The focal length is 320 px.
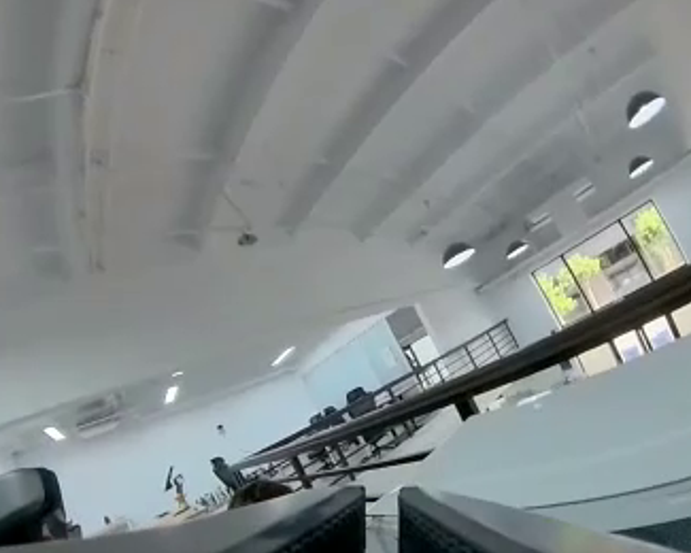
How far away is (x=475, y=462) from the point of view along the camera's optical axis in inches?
11.78

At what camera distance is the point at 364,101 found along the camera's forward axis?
3465 mm

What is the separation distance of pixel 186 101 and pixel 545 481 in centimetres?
320.9

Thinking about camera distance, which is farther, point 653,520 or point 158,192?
point 158,192

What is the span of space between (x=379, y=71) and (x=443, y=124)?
1426 millimetres

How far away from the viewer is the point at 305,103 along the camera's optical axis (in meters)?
3.180

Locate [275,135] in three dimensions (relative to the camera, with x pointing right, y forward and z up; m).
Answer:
(-0.756, 3.381, 1.519)

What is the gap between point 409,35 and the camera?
9.348ft

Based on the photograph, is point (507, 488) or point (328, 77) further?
point (328, 77)

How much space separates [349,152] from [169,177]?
6.732ft

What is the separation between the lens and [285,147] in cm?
362.6

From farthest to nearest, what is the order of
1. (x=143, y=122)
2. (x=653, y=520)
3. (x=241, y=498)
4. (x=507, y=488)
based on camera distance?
(x=143, y=122) > (x=241, y=498) > (x=507, y=488) > (x=653, y=520)

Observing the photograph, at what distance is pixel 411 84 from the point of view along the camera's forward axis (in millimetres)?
3228

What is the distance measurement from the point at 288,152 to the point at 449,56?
2088mm

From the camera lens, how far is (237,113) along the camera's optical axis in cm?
280.9

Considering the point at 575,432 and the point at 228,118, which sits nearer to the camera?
the point at 575,432

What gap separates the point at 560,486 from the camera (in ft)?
0.559

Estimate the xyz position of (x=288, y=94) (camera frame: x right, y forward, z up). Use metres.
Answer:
(-0.571, 3.001, 1.771)

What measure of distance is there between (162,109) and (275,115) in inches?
42.96

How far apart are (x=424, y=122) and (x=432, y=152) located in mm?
674

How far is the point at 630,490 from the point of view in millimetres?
120

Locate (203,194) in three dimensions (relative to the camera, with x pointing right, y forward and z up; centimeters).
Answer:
(-159.4, 352.3, 94.3)

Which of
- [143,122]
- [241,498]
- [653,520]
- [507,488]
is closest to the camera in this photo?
[653,520]
